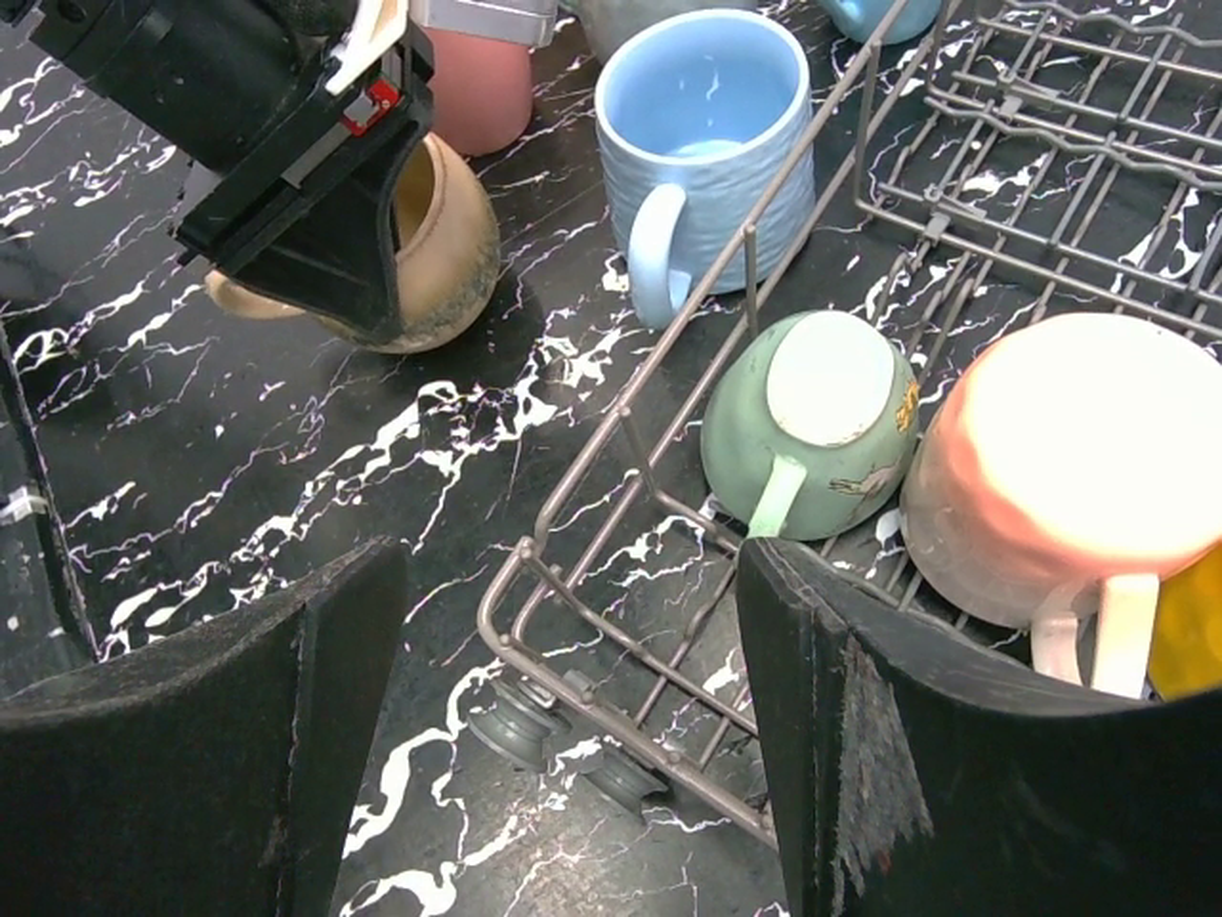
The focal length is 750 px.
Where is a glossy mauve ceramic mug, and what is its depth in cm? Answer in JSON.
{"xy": [1062, 488], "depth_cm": 20.7}
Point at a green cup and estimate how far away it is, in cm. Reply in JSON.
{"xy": [808, 438], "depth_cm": 25.6}
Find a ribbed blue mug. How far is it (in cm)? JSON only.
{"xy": [701, 100], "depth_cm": 36.3}
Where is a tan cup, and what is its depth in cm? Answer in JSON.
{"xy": [447, 258], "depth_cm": 32.5}
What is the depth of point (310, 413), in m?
0.392
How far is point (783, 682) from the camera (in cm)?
11.9
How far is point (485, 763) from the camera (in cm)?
30.5
